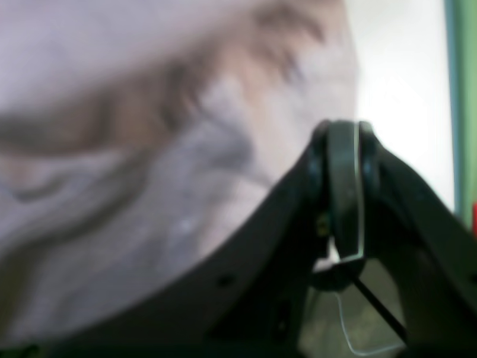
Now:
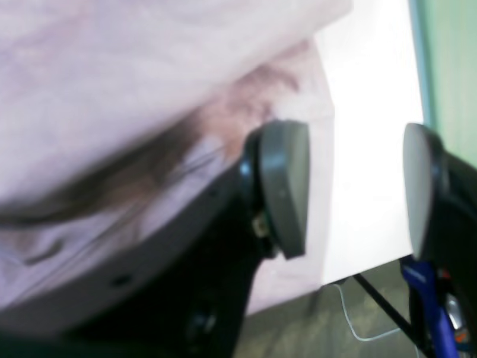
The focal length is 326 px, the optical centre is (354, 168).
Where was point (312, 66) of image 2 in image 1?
[338, 18]
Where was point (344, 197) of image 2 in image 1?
hidden
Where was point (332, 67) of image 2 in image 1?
[359, 23]
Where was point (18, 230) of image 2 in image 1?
[13, 152]
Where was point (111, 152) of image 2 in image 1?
[122, 80]
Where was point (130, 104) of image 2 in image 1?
[148, 33]
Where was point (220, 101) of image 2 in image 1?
[242, 42]
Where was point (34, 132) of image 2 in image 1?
[44, 49]
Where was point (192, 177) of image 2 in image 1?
[204, 119]
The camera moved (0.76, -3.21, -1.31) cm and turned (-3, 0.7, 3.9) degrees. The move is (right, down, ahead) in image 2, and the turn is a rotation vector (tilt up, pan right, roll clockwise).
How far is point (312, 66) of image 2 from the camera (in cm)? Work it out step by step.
Match in image 1: (338, 18)
Lens distortion: small
With the camera's turn undone = (338, 18) rotated by (3, -0.7, -3.9) degrees = (323, -2)
Disparity in y = -2 − 66 = -68 px
Pixels from centre = -2 − 168 = -170 px
Depth = (focal length × move down − pixels from centre × move ahead) ÷ disparity = (326 × (-3.21) − (-170) × (-1.31)) ÷ (-68) = (-1046.46 − 222.7) ÷ (-68) = -1269.16 ÷ (-68) = 18.7 cm
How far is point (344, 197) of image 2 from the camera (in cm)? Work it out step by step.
Match in image 1: hidden, so can't triangulate
Depth ≈ 20.5 cm
